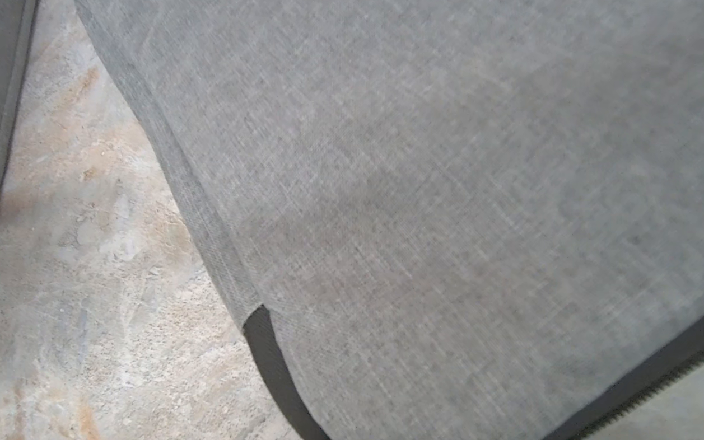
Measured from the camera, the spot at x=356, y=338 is 10 cm away.
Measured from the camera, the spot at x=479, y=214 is 9 cm away.
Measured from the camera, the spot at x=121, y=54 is 20 cm away.
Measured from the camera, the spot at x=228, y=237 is 13 cm away.
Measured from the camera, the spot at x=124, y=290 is 17 cm away.
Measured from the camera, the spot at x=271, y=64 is 14 cm away.
